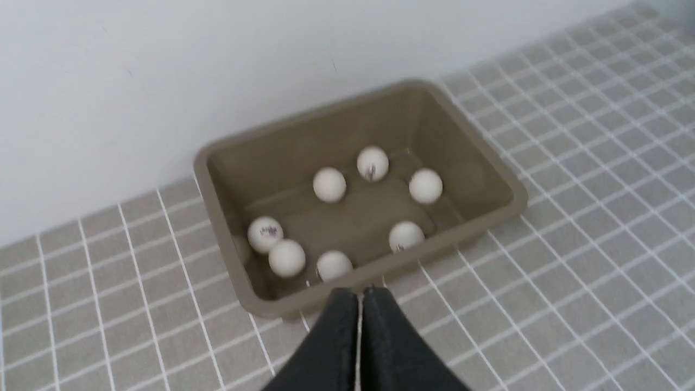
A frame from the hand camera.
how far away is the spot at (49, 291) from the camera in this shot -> ~52.3 centimeters
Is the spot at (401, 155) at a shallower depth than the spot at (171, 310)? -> no
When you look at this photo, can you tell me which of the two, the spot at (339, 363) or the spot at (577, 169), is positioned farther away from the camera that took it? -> the spot at (577, 169)
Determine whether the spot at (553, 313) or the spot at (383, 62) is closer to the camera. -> the spot at (553, 313)
